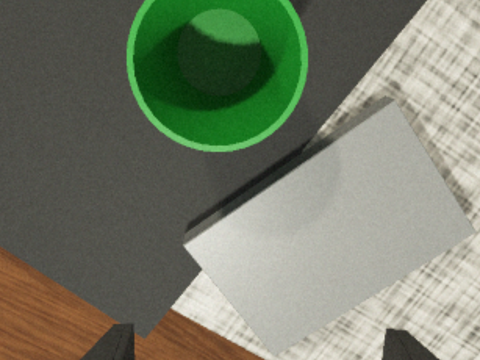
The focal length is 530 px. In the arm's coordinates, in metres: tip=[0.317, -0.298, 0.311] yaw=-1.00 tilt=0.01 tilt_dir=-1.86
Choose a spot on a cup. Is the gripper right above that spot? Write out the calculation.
Cup: pixel (216, 58)
Spot straight below the gripper: (237, 147)
Gap right in the image ≈ -0.015 m
Gap up in the image ≈ 0.057 m
Image right, in the arm's axes = (cos(yaw), sin(yaw)) = (cos(-1.00), sin(-1.00)) = (0.540, -0.841)
Image up, in the arm's axes = (-sin(yaw), cos(yaw)) = (0.841, 0.540)
Move = gap right · image right + gap up · image up = -0.015 · (0.540, -0.841) + 0.057 · (0.841, 0.540) = (0.040, 0.043) m
Target = tip + move = (0.317, -0.298) + (0.040, 0.043) = (0.357, -0.255) m
Length of the move = √(0.040² + 0.043²) = 0.059 m
Lined up (within 0.02 m)? 0.059 ≥ 0.02, so no
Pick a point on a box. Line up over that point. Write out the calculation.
Box: pixel (330, 227)
Spot straight below the gripper: (237, 147)
Gap right in the image ≈ 0.062 m
Gap up in the image ≈ -0.048 m
Image right, in the arm's axes = (cos(yaw), sin(yaw)) = (cos(-1.00), sin(-1.00)) = (0.540, -0.841)
Image up, in the arm's axes = (-sin(yaw), cos(yaw)) = (0.841, 0.540)
Move = gap right · image right + gap up · image up = 0.062 · (0.540, -0.841) + (-0.048) · (0.841, 0.540) = (-0.007, -0.078) m
Target = tip + move = (0.317, -0.298) + (-0.007, -0.078) = (0.310, -0.376) m
Length of the move = √((-0.007)² + (-0.078)²) = 0.078 m
Lined up already (within 0.02 m)? 0.078 ≥ 0.02, so no
